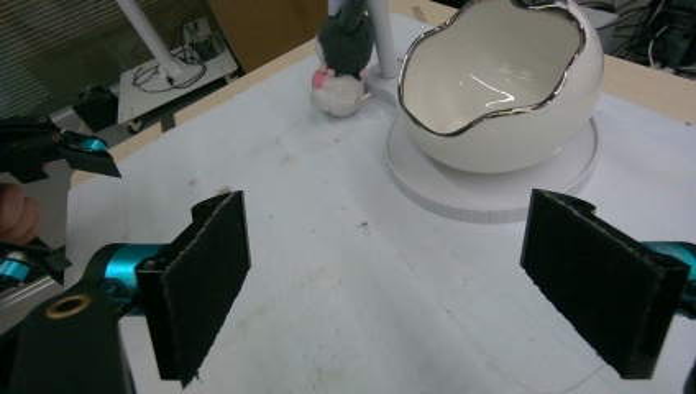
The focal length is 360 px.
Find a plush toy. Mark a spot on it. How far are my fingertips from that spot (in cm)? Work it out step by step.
Where the fingertips would meet: pixel (375, 217), depth ~ 11.2 cm
Plush toy: pixel (343, 41), depth ~ 33.0 cm
Ahead = object depth - fingertip depth = 33.0 - 11.2 = 21.8 cm
Right of the fingertips ~ -1.2 cm
Down from the fingertips ~ -15.0 cm
Straight-line distance = sqrt(ahead**2 + right**2 + down**2) = sqrt(21.8**2 + (-1.2)**2 + (-15.0)**2) = 26.5 cm
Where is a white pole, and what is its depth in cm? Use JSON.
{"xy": [164, 61], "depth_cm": 185.1}
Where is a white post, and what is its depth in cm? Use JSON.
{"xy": [383, 35], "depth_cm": 36.1}
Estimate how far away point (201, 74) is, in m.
1.84
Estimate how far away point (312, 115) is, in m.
0.41
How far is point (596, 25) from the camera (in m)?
1.19
